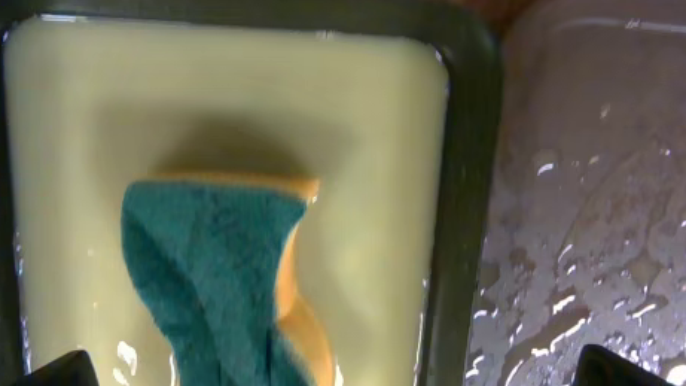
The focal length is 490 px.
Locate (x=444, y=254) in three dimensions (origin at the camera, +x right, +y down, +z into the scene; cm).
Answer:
(4.2, 2.5, 20.0)

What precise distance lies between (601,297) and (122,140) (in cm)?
21.6

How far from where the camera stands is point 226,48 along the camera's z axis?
18.7cm

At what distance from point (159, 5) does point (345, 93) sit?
74 mm

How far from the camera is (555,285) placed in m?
0.213

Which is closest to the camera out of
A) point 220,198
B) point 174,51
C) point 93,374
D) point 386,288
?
point 93,374

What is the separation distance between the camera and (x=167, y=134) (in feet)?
0.630

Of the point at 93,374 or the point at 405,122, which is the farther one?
the point at 405,122

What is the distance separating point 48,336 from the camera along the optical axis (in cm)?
20.5

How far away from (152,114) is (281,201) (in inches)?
2.67

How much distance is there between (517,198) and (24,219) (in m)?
0.205

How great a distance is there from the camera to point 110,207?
0.645 feet

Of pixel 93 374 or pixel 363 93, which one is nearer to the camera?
pixel 93 374

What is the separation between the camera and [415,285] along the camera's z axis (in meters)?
0.209

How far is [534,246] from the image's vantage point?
209mm

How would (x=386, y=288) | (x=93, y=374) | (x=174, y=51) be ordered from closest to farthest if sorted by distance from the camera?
(x=93, y=374) < (x=174, y=51) < (x=386, y=288)

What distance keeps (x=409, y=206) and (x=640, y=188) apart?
3.93 inches

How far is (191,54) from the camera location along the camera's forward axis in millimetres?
187

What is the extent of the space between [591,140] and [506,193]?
0.134ft

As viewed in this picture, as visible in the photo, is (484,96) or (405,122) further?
(405,122)

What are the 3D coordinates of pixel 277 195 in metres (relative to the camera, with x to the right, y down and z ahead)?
(-0.023, 0.001, 0.168)

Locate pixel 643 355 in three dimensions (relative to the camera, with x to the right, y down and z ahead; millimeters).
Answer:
(140, 75, 222)

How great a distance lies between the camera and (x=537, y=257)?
210 mm
